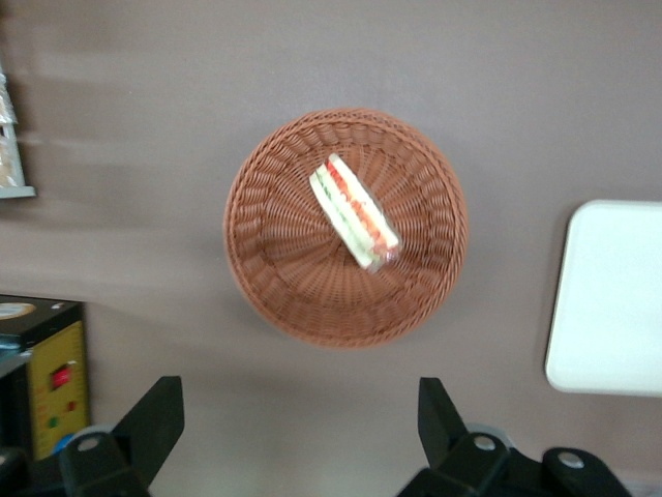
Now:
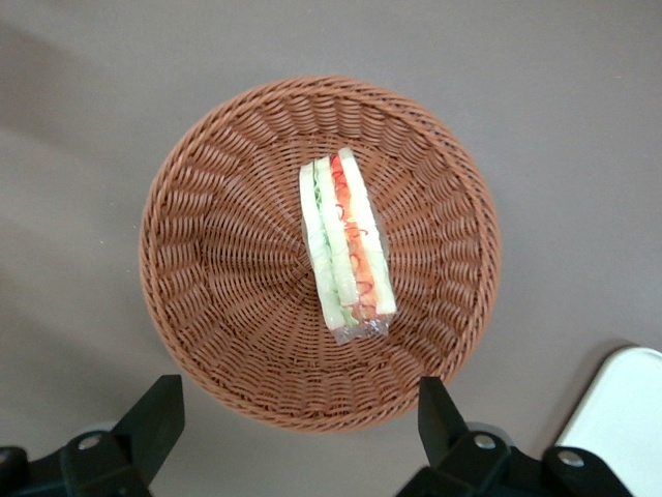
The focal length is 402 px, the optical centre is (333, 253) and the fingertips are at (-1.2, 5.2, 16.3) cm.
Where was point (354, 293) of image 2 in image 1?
[371, 240]
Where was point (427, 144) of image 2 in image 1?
[383, 130]
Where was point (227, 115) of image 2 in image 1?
[251, 165]
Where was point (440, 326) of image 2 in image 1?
[440, 243]
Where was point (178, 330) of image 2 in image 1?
[275, 310]
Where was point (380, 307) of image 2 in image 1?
[388, 243]
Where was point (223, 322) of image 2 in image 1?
[300, 296]
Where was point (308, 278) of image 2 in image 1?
[342, 245]
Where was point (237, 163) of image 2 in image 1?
[267, 191]
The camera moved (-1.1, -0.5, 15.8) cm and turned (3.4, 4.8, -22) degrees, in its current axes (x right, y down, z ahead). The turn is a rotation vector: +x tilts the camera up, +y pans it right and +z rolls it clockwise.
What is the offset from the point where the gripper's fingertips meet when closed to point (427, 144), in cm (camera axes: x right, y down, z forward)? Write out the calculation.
Same point in image 1: (383, 130)
Lens distortion: small
Without the rotation = (383, 130) rotated by (-3.4, -4.8, 22) degrees = (386, 177)
Disparity in x = 386 - 427 = -41 px
Pixels from centre = 386 - 333 = 53 px
Depth = (focal length * move right - pixels from centre * move ahead) / disparity = (402 * (-1.1) - 53 * 15.8) / (-41) = (-442.2 - 837.4) / (-41) = -1279.6 / (-41) = 31.2 cm
Right of the camera = (x - centre x) * depth / focal length = (427 - 333) * 31.2 / 402 = 7.3 cm
Down from the camera = (y - centre y) * depth / focal length = (144 - 253) * 31.2 / 402 = -8.5 cm
From the fingertips = (right, down, depth) - fingertips = (7.3, -8.5, 31.2) - (-1.2, 5.2, 16.3) = (8.5, -13.7, 14.9) cm
Between the fingers? no
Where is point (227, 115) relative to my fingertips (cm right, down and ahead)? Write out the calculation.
Same point in image 1: (251, 165)
Lens distortion: small
Without the rotation = (251, 165) rotated by (-3.4, -4.8, 22) degrees = (252, 157)
Disparity in y = 157 - 115 = 42 px
Pixels from centre = 157 - 253 = -96 px
Depth = (focal length * move down - pixels from centre * move ahead) / disparity = (402 * (-0.5) - (-96) * 15.8) / 42 = (-201 - (-1516.8)) / 42 = 1315.8 / 42 = 31.3 cm
Right of the camera: about -8.4 cm
Down from the camera: about -10.9 cm
From the fingertips = (right, down, depth) - fingertips = (-8.4, -10.9, 31.3) - (-1.2, 5.2, 16.3) = (-7.2, -16.1, 15.0) cm
Between the fingers? no
